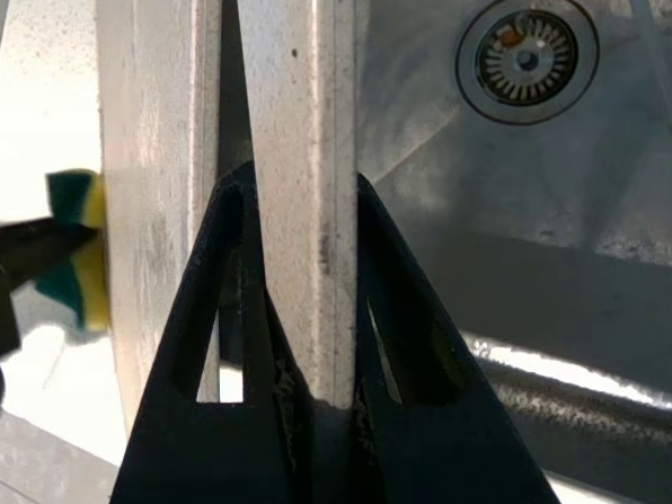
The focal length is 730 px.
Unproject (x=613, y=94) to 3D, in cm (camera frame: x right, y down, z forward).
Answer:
(21.8, -12.8, 61.8)

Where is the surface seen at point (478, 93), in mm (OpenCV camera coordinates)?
(121, -141, 659)

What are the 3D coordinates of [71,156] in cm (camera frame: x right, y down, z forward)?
(-22.3, -8.0, 58.1)

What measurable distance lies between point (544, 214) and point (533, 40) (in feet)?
0.49

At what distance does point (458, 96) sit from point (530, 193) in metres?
0.11

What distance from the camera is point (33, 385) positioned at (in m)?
0.59

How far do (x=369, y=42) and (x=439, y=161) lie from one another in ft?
0.46

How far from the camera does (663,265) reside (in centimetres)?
59.8

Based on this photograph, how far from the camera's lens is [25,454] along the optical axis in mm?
1704

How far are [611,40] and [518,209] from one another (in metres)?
0.15

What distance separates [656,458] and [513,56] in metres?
0.33

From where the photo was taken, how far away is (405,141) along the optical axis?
2.246 feet

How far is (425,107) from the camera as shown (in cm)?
67.8

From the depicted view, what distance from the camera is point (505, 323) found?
0.64m

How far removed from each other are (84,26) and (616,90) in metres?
0.44

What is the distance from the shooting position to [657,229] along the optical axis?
60.1 cm

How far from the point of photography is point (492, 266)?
64.5 cm

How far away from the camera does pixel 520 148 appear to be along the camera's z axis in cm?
64.3
